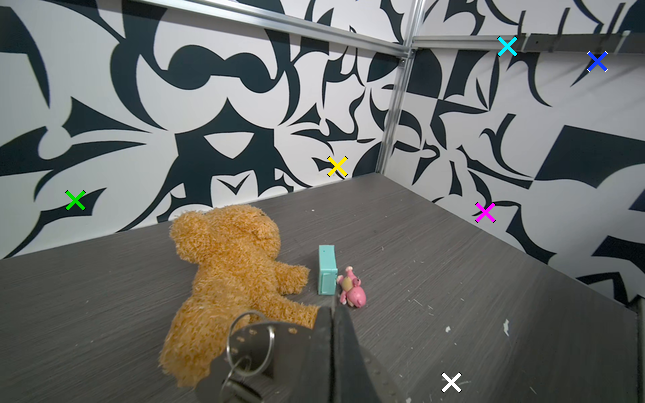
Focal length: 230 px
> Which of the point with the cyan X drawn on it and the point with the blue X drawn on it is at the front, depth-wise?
the point with the blue X drawn on it
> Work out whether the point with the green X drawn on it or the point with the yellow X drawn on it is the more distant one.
the point with the yellow X drawn on it
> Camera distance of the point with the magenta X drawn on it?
70.2 cm
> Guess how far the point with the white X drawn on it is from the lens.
30.9 cm
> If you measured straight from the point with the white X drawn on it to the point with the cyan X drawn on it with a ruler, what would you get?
70.7 cm
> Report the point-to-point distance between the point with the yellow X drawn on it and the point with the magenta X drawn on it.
49.8 cm
